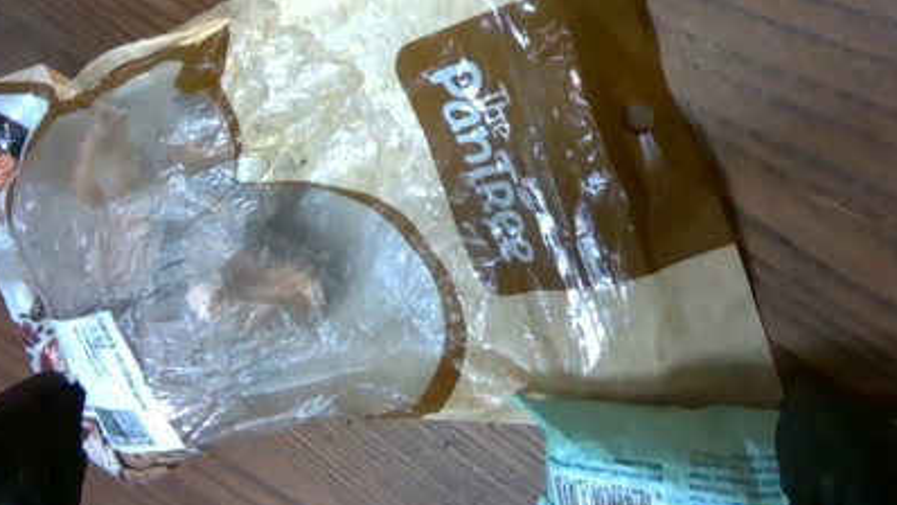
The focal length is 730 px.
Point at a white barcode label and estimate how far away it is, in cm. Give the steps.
Position in the image: (122, 402)
Edges: (77, 321), (150, 451)
Span in the image = √((150 − 77)² + (451 − 321)²) = 149 px
Real span ≈ 4.6 cm
Distance from the camera = focal length × real span ÷ span in the image = 730 × 4.6 ÷ 149 = 22.5 cm
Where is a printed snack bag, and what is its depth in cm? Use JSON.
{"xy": [352, 206], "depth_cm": 19.3}
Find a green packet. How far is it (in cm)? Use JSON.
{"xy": [663, 479], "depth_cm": 16.3}
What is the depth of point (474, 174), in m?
0.183
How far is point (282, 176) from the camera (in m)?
0.194
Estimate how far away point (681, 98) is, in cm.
17.0
